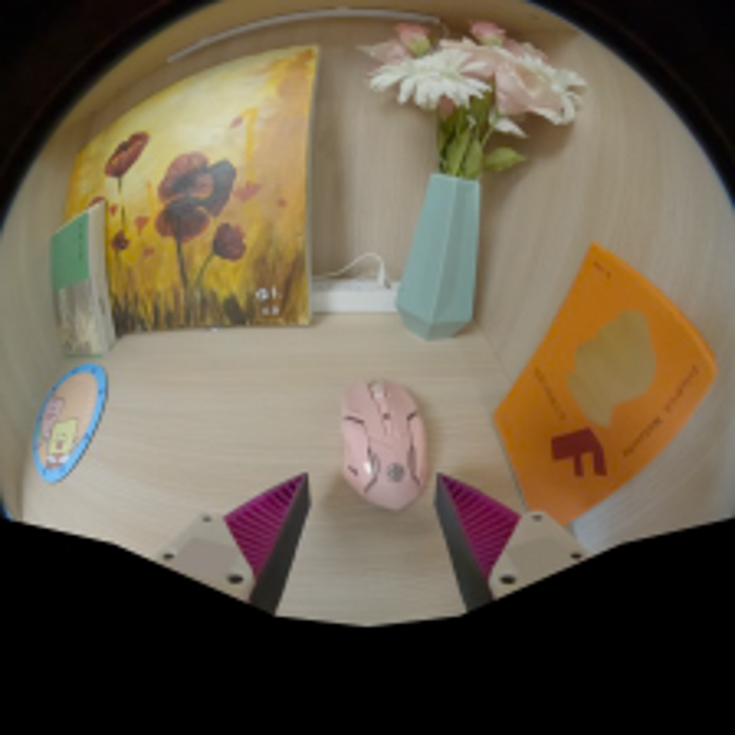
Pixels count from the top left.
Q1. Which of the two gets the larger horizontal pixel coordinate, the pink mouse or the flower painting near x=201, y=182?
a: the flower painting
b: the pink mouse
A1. b: the pink mouse

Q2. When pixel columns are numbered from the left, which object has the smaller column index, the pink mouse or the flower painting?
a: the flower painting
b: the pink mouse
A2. a: the flower painting

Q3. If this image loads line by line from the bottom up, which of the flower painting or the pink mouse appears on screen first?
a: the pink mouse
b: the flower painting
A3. a: the pink mouse

